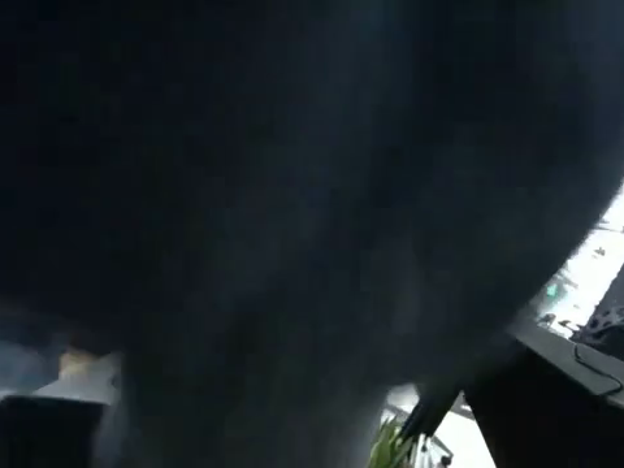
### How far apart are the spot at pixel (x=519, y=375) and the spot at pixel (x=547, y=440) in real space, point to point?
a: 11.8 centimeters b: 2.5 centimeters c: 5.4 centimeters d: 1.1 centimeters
d: 1.1 centimeters

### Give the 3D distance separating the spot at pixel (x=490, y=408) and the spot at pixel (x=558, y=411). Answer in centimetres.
2.1 centimeters

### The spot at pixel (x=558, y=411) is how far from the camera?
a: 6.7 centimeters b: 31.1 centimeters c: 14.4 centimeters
a: 6.7 centimeters

